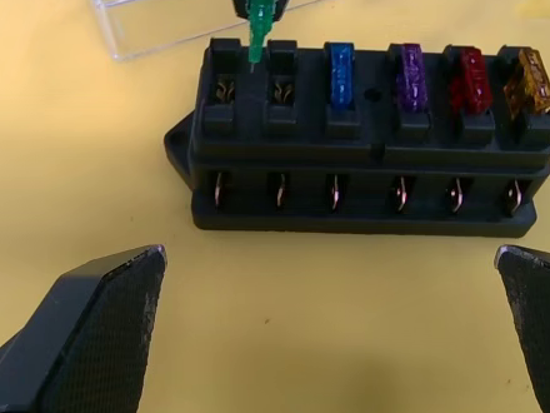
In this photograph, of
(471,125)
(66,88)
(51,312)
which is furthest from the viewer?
(66,88)

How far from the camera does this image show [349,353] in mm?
131

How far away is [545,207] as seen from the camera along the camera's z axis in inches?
6.32

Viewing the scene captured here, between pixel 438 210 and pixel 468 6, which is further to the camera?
pixel 468 6

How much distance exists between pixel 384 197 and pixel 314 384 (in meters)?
0.059

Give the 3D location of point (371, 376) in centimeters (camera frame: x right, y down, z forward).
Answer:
(2.5, 4.4, 12.6)

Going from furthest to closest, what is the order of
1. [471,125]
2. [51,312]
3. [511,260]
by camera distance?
[471,125], [511,260], [51,312]

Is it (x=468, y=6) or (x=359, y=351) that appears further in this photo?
(x=468, y=6)

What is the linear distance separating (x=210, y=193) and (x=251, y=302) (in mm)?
34

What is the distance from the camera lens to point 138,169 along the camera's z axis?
0.557 ft

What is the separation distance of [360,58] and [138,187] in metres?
0.083

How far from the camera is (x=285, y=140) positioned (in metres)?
0.134

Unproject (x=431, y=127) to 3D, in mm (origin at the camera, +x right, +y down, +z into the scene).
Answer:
(44, -22, 138)

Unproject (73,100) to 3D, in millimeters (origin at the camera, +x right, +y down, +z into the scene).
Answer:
(-76, -40, 186)

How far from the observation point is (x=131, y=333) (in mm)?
83

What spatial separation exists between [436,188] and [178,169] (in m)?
0.082

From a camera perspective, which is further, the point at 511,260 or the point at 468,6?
the point at 468,6

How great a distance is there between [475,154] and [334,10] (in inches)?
4.24

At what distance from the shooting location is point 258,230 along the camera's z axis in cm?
15.7

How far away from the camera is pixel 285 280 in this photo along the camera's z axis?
14.7cm

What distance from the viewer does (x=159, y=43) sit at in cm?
19.8

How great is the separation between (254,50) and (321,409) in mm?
92

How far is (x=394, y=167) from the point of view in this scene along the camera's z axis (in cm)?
13.8
